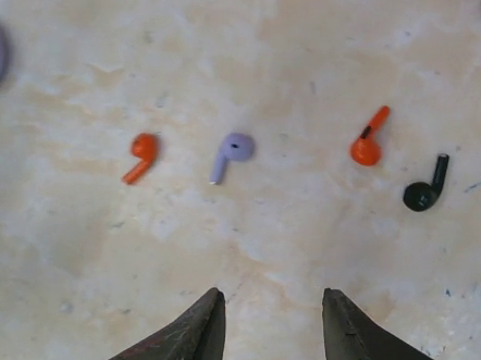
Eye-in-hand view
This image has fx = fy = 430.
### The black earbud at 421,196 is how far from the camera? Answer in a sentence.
The z-distance from the camera to the black earbud at 421,196 is 22.0 centimeters.

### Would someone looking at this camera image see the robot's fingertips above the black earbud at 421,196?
No.

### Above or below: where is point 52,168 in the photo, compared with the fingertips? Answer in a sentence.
In the photo, point 52,168 is above the fingertips.

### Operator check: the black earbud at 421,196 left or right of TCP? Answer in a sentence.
In this image, the black earbud at 421,196 sits on the gripper's right.

